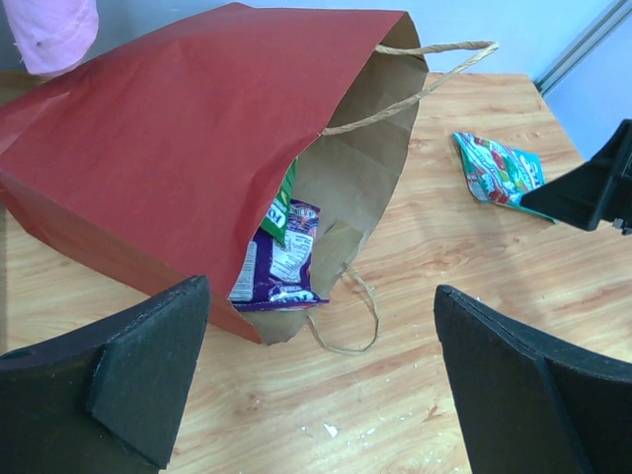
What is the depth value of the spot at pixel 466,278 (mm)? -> 508
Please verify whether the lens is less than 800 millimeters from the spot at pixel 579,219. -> yes
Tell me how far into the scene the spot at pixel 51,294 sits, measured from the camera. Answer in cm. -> 35.3
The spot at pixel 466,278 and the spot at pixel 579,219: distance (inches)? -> 6.7
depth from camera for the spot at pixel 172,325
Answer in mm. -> 114
